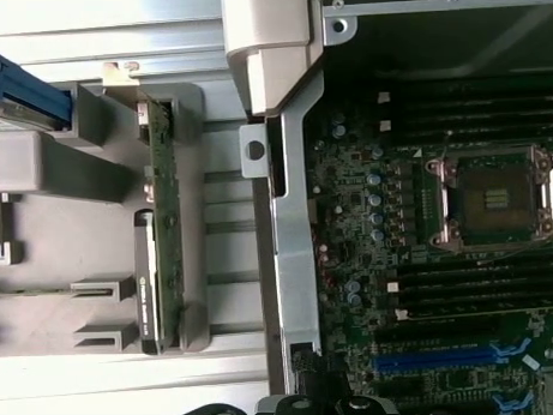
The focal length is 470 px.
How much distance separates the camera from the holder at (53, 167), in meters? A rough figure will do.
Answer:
0.24 m.
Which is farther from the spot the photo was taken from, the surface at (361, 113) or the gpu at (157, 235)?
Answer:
The surface at (361, 113).
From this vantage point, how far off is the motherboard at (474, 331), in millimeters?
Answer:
345 mm.
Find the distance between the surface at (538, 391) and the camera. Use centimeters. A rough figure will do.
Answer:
34 cm.
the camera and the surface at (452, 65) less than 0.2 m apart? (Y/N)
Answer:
N.
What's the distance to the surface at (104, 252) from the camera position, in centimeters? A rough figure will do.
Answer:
37 cm.
